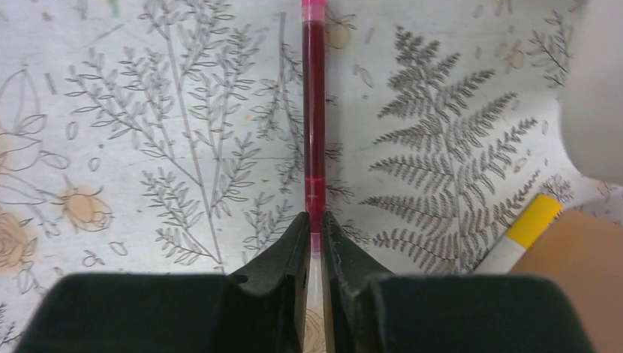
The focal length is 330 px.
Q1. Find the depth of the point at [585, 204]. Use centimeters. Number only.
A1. 18.6

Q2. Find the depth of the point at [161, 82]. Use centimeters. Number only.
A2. 13.5

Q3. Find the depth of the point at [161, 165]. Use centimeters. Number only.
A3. 14.3

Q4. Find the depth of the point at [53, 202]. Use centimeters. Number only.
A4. 13.9

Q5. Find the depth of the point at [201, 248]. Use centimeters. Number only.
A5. 15.4

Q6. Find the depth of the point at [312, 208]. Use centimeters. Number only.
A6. 14.8

